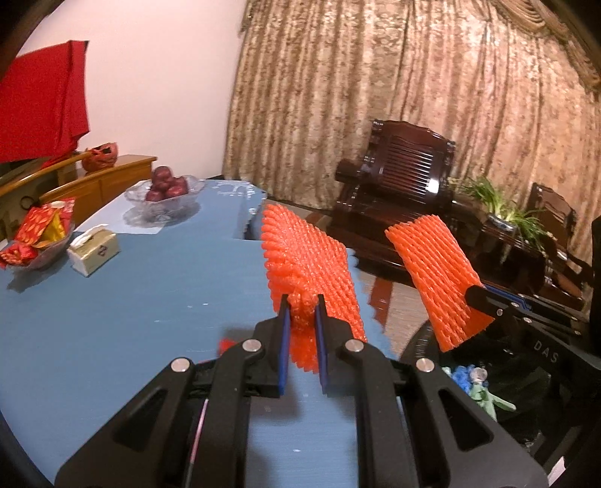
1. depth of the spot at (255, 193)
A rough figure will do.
The camera sees the spot at (255, 193) at a depth of 40in.
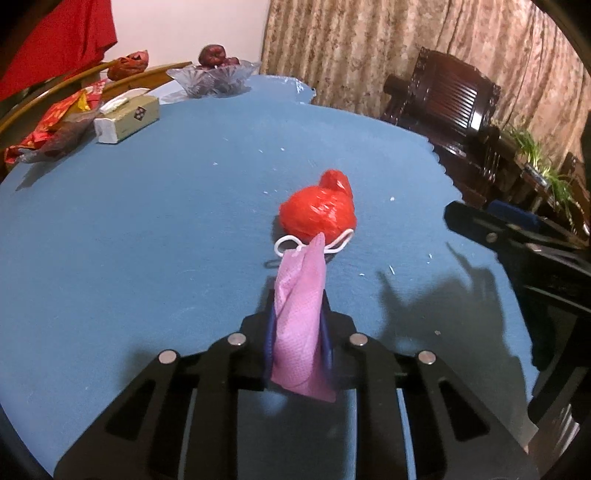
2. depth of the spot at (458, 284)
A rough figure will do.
The camera sees the spot at (458, 284) at a depth of 7in.
